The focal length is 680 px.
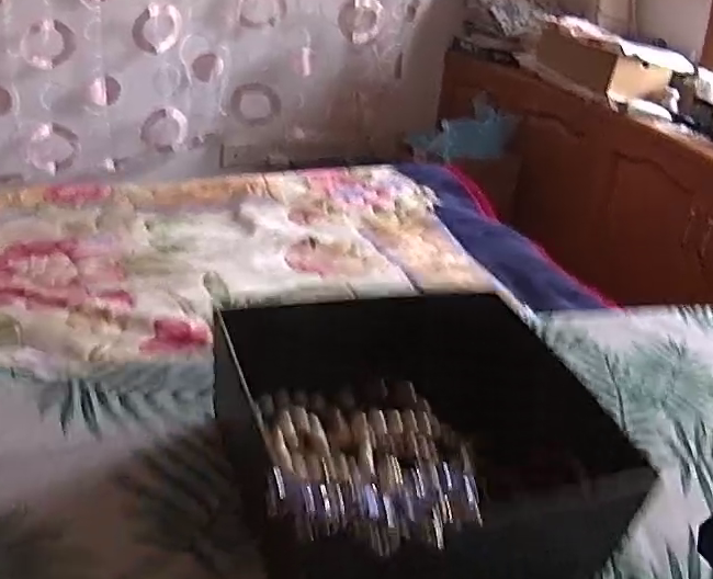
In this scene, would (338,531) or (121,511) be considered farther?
(121,511)

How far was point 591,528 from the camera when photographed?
0.203m

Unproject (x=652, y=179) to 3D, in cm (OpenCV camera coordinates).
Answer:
(72.1, -30.3, 154.6)

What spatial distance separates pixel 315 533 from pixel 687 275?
1.541m

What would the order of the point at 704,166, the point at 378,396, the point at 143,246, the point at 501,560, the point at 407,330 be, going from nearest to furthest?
the point at 501,560, the point at 378,396, the point at 407,330, the point at 143,246, the point at 704,166

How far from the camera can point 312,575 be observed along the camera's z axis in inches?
6.42

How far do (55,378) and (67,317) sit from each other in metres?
0.610

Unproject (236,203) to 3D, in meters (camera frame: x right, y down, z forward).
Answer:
(-0.226, -0.171, 1.285)

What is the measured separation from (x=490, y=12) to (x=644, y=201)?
86.4cm

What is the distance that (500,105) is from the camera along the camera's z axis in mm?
2030

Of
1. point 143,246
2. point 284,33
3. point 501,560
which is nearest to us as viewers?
point 501,560

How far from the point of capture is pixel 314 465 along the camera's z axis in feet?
0.714

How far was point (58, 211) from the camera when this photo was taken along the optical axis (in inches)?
46.61

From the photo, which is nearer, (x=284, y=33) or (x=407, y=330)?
(x=407, y=330)

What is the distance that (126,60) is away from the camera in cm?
181.5

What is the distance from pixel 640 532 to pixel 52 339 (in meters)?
0.747

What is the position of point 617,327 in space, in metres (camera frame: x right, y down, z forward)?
(0.170, 0.018, 0.420)

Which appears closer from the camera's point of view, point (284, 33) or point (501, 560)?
point (501, 560)

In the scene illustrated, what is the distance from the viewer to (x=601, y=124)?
5.499ft

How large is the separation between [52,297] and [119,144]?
1.151 m

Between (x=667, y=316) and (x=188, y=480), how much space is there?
35.7 cm

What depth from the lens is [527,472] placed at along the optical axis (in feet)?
0.859

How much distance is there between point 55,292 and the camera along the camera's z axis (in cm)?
91.5
